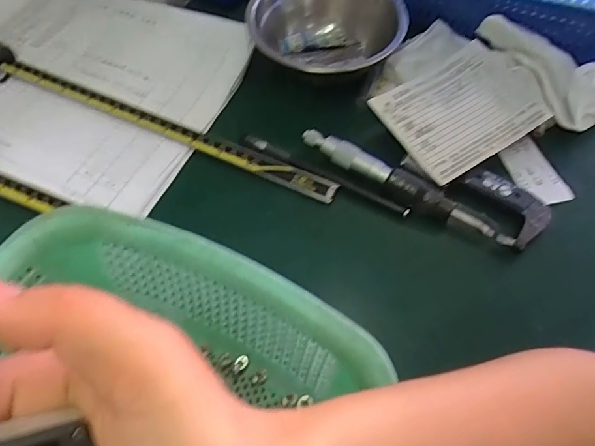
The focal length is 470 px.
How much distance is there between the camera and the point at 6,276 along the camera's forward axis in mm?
245

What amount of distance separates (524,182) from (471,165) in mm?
50

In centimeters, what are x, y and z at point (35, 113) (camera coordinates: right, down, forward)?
(-21.5, -9.0, 38.7)

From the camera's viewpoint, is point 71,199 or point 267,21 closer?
point 71,199

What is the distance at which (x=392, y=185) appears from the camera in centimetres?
33.9

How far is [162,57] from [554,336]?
39.0cm

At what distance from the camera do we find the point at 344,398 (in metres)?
0.16

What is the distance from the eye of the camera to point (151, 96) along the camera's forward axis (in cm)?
39.7

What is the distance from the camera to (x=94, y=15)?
444 mm

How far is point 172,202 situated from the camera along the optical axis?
35.6 cm

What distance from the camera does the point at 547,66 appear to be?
1.228 ft

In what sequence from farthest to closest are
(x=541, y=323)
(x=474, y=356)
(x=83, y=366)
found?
(x=474, y=356)
(x=541, y=323)
(x=83, y=366)

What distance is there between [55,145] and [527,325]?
391 millimetres

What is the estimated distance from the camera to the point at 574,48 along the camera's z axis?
38.1 cm

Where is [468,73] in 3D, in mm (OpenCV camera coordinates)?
(135, -118, 372)

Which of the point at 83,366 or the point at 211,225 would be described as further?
the point at 211,225

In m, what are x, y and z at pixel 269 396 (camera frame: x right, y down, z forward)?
(-0.017, 0.102, 0.277)

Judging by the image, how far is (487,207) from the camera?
0.34 metres

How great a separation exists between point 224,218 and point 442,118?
7.18 inches

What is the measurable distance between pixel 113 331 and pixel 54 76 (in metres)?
0.36

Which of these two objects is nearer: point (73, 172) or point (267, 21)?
point (73, 172)

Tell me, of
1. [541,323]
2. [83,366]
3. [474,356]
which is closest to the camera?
[83,366]

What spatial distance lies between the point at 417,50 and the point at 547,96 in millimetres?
110
